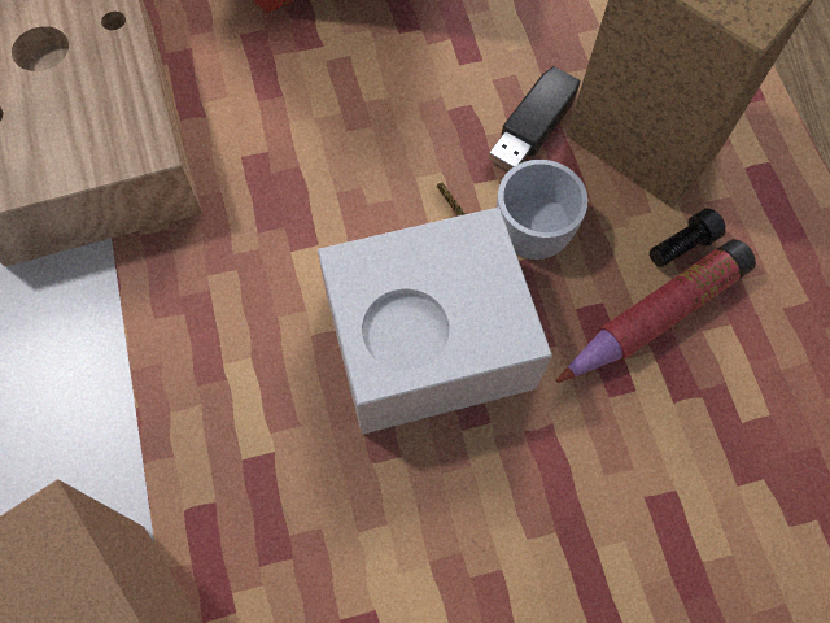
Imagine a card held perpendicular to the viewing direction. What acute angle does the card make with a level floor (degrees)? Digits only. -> 23
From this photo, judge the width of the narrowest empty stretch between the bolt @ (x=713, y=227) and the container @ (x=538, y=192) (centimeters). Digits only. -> 3
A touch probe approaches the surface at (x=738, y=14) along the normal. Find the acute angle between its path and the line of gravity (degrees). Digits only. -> 0
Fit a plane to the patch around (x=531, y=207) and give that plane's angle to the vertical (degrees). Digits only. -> 90
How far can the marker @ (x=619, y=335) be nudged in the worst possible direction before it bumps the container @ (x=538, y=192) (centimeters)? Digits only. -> 3
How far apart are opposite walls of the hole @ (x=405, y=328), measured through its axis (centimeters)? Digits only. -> 3
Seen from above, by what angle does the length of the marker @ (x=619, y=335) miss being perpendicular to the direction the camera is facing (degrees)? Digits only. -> 35
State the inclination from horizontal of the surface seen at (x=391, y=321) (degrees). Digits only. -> 0
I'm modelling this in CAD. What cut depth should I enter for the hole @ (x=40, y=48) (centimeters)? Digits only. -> 1
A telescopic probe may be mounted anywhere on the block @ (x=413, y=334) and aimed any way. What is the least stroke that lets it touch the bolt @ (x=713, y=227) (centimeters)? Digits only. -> 6
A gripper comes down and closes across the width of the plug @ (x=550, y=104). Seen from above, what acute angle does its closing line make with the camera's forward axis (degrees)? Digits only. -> 56
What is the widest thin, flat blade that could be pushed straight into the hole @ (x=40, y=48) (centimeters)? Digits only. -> 2
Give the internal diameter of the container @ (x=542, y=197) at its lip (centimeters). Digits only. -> 3
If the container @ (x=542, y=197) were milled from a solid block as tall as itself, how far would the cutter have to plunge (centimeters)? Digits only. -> 2
